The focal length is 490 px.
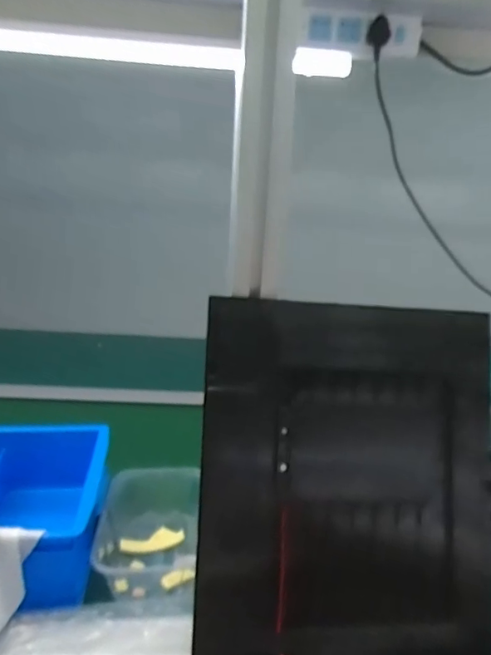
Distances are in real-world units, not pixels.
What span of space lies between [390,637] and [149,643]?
200 mm

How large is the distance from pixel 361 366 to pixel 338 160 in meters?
0.576

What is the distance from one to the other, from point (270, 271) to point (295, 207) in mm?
498

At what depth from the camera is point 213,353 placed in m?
0.403

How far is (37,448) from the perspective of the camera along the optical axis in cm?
67.7

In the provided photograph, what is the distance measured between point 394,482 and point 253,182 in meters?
0.271

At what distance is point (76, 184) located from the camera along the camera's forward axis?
88.9 cm

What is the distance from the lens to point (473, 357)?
42.4 cm

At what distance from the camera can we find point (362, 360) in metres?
0.412

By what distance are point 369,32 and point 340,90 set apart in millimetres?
113

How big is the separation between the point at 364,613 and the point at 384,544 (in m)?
0.055

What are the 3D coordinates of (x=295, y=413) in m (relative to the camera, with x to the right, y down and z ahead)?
(0.041, 0.070, 0.401)

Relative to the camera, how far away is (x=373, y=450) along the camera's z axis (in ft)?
1.344

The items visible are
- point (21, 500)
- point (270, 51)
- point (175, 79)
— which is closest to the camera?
point (270, 51)

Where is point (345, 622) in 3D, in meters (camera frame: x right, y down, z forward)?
(0.080, 0.236, 0.394)

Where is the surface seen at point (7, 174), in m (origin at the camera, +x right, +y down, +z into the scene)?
(-0.327, -0.211, 0.676)

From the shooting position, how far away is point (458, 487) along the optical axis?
41.2cm

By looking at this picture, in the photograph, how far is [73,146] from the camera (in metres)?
0.829

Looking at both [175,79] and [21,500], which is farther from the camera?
[175,79]

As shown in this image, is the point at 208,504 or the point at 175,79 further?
the point at 175,79

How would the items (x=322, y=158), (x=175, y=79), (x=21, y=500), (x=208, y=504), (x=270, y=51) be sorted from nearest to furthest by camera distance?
(x=270, y=51) < (x=208, y=504) < (x=21, y=500) < (x=322, y=158) < (x=175, y=79)

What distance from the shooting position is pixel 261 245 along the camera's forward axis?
1.318 feet

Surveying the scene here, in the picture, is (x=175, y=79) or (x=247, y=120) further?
(x=175, y=79)
